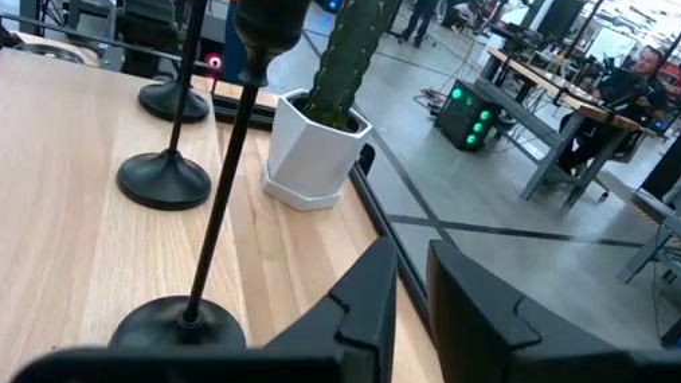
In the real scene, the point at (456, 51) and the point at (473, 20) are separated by 1.3 ft, point to point.
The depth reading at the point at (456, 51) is 16.7 ft.
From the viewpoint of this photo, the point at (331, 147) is 2.0 ft away.
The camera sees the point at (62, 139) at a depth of 1.2 ft.
